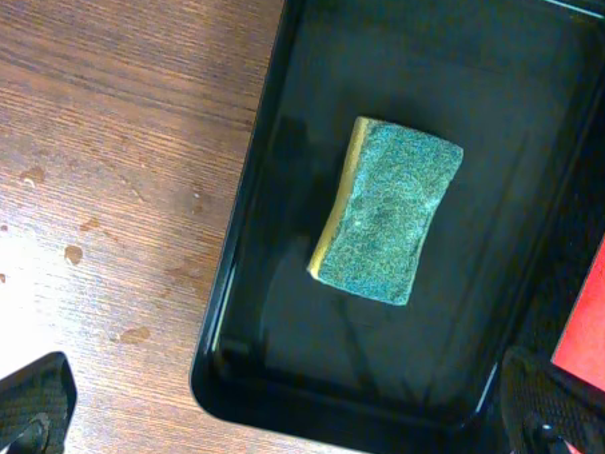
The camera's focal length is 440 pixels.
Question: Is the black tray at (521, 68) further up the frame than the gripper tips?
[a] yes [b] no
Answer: [a]

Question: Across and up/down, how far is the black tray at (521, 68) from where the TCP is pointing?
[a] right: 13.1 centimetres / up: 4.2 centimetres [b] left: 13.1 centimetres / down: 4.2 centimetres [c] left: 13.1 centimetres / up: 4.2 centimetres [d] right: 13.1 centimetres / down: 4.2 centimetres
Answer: [a]

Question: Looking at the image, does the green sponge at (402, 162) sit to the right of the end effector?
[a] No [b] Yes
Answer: [b]

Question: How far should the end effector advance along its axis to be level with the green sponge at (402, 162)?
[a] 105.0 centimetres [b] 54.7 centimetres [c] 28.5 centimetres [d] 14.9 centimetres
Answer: [d]

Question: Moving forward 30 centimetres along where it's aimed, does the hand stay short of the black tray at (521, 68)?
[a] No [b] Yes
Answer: [a]

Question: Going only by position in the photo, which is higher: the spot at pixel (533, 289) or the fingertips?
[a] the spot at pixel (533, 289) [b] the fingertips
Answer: [a]

